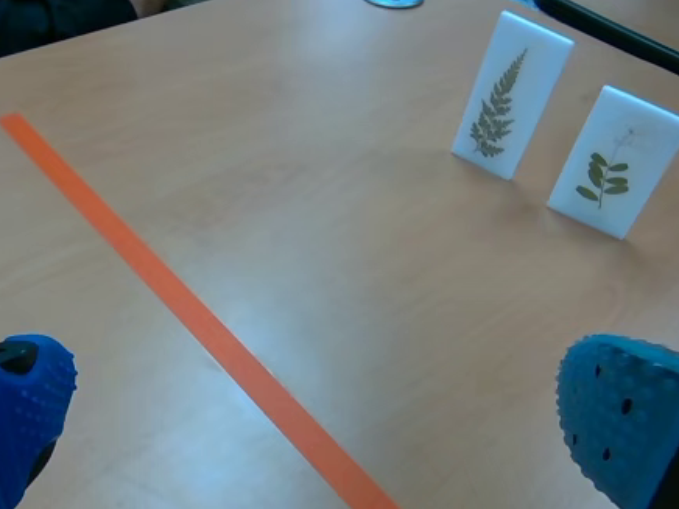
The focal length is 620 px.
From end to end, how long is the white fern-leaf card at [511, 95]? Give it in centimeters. From one end to the other, the white fern-leaf card at [511, 95] is roughly 11.1 centimeters.
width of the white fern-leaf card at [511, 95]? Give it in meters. The true width of the white fern-leaf card at [511, 95] is 0.055 meters.
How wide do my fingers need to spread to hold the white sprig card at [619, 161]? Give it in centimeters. The white sprig card at [619, 161] is approximately 6.2 centimeters in width.
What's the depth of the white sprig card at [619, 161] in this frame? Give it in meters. Seen from the camera, the white sprig card at [619, 161] lies at a depth of 0.427 meters.
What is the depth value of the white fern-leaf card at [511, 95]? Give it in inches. The camera sees the white fern-leaf card at [511, 95] at a depth of 17.9 inches.
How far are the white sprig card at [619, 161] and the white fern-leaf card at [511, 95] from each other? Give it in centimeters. In the real scene, the white sprig card at [619, 161] and the white fern-leaf card at [511, 95] are separated by 9.1 centimeters, point to point.
